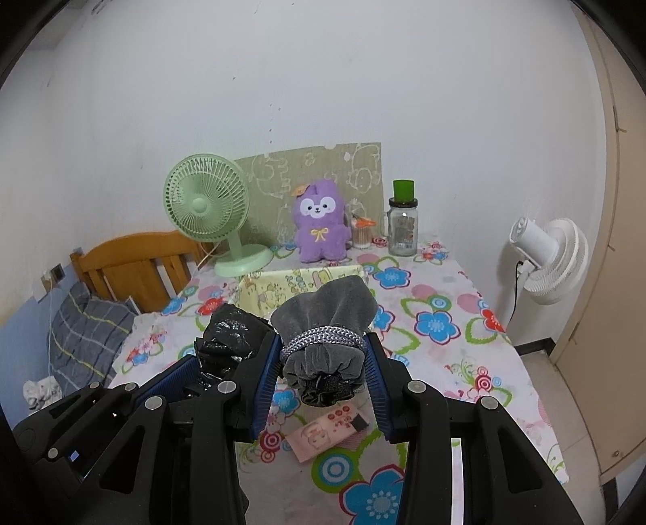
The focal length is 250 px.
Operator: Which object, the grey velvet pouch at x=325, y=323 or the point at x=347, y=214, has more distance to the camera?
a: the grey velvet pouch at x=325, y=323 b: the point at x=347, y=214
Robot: b
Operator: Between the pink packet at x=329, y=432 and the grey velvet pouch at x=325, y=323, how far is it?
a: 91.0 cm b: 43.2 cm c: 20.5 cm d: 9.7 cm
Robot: c
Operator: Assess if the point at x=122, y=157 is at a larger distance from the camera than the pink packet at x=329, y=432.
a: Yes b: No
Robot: a
